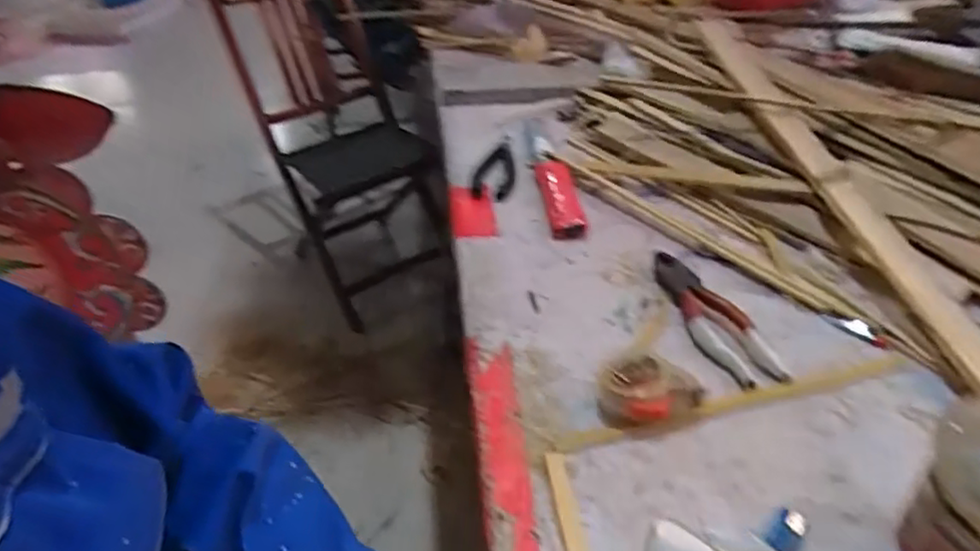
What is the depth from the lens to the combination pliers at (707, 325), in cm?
59.2
